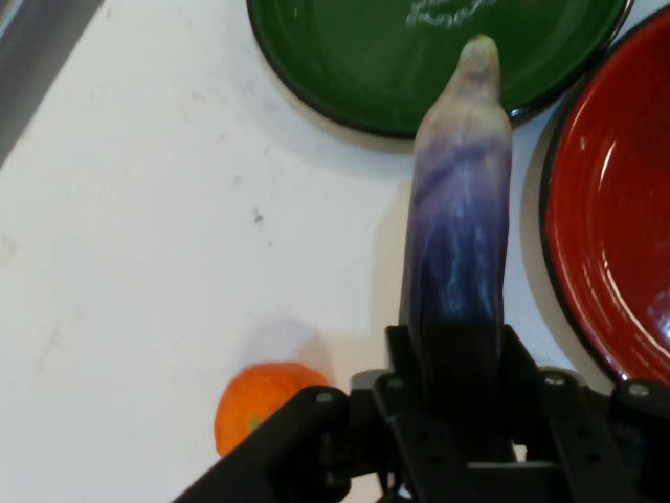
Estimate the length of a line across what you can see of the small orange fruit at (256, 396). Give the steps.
Physical size: about 5.5 cm
Edges: (215, 426), (302, 364)
Size in the image = sqrt((302 - 215)^2 + (426 - 364)^2) = 107 px
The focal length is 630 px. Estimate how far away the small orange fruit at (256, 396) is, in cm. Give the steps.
Distance = focal length * physical size / size in the image = 630 * 5.5 / 107 = 32.4 cm
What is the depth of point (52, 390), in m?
0.401
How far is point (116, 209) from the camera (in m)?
0.415
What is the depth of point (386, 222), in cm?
37.0
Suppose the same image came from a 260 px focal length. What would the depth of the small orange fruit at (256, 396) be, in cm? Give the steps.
Distance = focal length * physical size / size in the image = 260 * 5.5 / 107 = 13.4 cm
